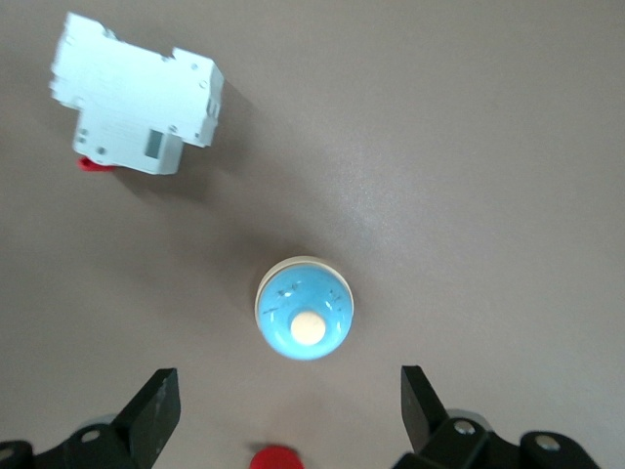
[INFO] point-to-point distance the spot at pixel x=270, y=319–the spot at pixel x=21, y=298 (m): 0.163
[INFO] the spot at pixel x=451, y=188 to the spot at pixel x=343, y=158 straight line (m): 0.074
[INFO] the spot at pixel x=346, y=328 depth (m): 0.228
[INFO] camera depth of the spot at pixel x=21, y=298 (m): 0.240
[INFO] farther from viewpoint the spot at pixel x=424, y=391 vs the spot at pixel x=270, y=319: spot at pixel x=270, y=319
